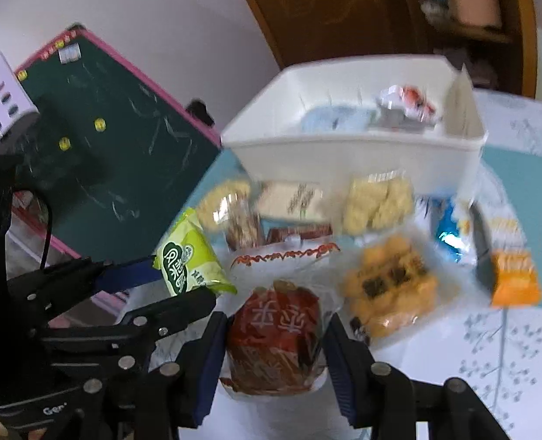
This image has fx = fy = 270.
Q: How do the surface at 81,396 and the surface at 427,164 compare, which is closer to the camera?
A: the surface at 81,396
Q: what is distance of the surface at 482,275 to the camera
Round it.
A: 18 cm
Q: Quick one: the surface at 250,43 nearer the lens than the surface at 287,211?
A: no
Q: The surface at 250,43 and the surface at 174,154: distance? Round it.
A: 102 cm
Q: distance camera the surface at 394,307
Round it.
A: 16 cm
